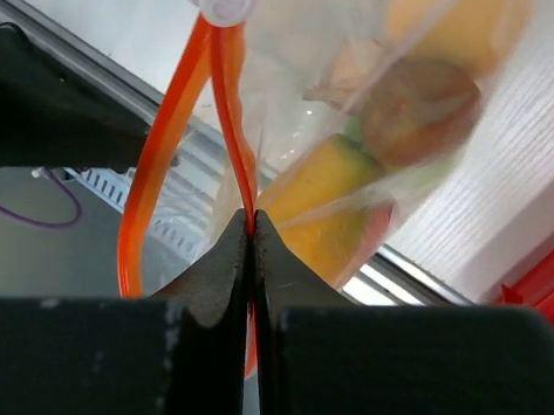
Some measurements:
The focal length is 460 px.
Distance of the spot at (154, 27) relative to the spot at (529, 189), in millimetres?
353
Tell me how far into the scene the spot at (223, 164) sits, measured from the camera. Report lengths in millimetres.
451
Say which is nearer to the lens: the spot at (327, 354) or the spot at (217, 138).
spot at (327, 354)
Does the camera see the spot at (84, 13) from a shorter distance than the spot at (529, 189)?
no
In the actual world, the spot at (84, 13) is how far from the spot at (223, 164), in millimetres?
204
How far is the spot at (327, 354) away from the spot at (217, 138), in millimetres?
421
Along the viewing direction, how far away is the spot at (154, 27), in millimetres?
415
